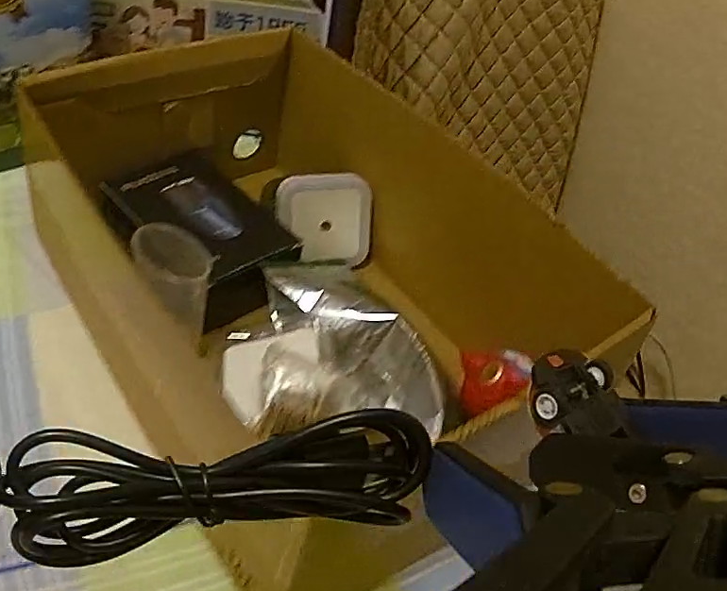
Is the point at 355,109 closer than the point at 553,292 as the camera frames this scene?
No

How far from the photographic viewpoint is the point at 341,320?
0.410 metres

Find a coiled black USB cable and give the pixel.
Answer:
(215, 481)

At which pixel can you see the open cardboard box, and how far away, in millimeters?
(563, 254), 373 millimeters

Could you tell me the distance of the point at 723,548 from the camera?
0.088 metres

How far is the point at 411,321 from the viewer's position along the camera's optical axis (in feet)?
1.584

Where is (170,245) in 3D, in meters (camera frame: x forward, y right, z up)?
(0.393, -0.110, 0.029)

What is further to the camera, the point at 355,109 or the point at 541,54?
the point at 541,54

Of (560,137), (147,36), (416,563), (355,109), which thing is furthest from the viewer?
(560,137)

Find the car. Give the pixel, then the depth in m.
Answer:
[573, 395], 0.205 m

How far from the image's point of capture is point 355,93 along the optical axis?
1.540 ft

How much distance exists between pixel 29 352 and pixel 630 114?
0.806 m

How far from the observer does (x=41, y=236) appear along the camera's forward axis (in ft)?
1.518

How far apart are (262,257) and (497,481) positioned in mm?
326

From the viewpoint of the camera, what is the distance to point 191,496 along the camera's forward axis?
141 mm

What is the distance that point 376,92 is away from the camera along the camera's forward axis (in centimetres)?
45.1

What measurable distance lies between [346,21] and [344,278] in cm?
33.3

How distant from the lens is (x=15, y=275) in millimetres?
439

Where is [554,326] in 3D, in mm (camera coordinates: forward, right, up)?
(393, 110, -17)

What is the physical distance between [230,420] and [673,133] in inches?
31.34
